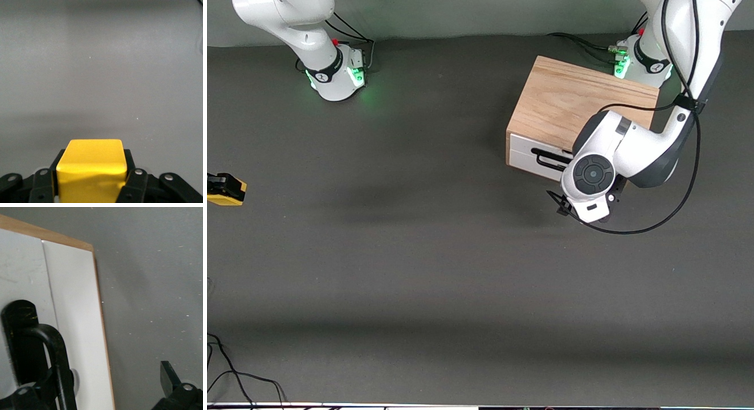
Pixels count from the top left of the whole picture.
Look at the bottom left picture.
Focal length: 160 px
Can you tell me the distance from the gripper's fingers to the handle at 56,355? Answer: About 6.2 centimetres.
